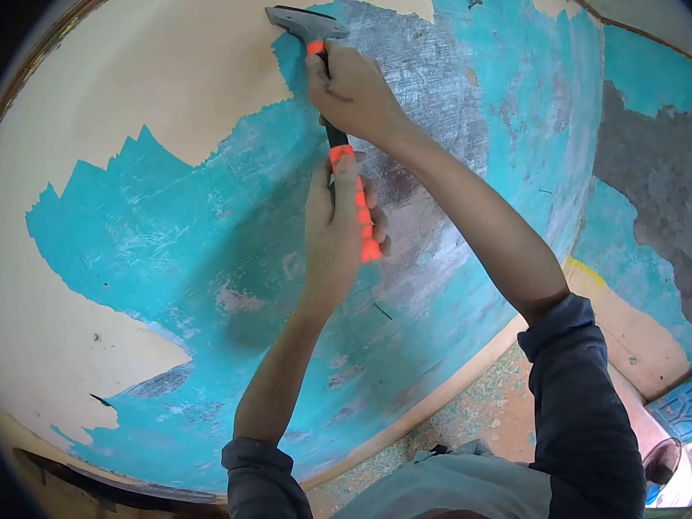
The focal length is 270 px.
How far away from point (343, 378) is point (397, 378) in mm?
296

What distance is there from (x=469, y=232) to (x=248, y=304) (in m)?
0.348

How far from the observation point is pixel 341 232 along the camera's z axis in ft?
0.725

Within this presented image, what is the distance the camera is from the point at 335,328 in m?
0.572

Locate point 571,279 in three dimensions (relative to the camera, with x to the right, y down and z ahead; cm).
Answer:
(189.2, 15.6, 165.1)

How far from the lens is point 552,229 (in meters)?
1.034

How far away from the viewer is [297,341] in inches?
9.77

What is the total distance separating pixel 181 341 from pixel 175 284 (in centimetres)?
11.9

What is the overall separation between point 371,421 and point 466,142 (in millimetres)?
1184

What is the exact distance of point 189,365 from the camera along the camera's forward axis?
41.1 cm

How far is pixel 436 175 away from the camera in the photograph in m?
0.202

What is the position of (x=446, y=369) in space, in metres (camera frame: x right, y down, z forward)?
(0.504, 0.562, 1.210)

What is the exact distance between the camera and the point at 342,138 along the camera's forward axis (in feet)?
0.774

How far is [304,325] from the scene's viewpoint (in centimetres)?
24.3

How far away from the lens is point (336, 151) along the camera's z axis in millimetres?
236

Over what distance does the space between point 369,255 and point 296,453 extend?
1.078 meters

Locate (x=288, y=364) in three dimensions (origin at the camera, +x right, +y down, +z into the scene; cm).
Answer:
(-6.2, 10.8, 25.9)
